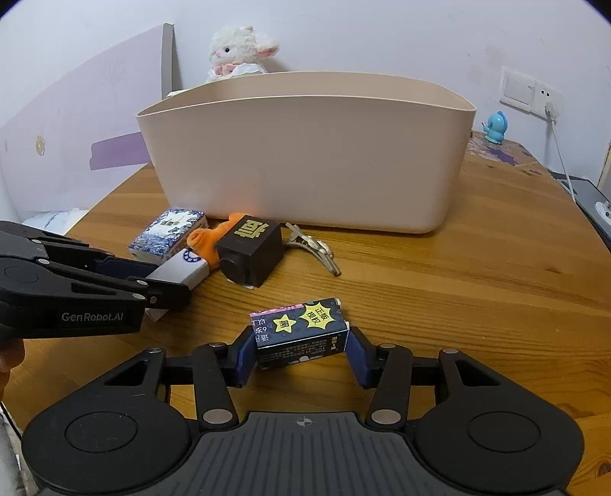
The camera sees the spot at (x=233, y=371) at a depth of 9.3 centimetres.
The spot at (x=532, y=192) is at a depth of 31.0 centimetres.
The spot at (x=436, y=235) lies at roughly 24.0 centimetres from the camera.
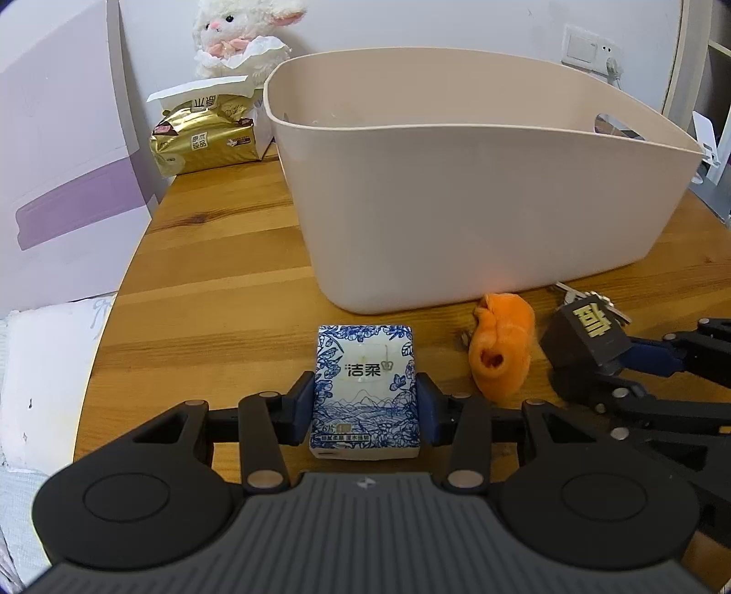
The camera sees the spot at (x=430, y=304) at a depth of 18.9 centimetres.
The spot at (x=297, y=368) is at a depth of 18.1 centimetres.
The spot at (x=627, y=261) lies at roughly 20.5 centimetres from the camera.
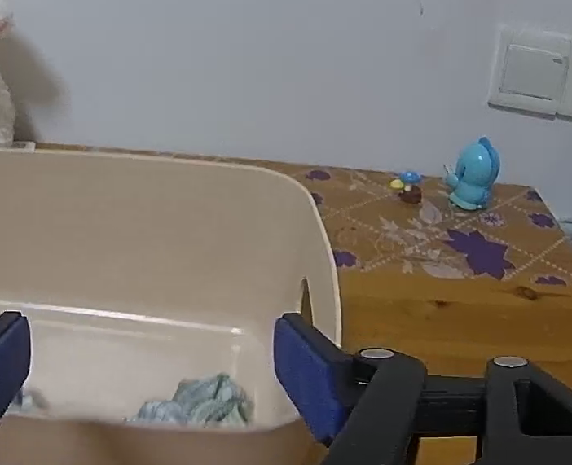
The camera sees the spot at (x=4, y=14) at a depth of 49.1 centimetres.
The spot at (x=280, y=212) is at a depth of 35.7 centimetres.
The spot at (x=516, y=60) lies at roughly 60.1 centimetres from the camera.
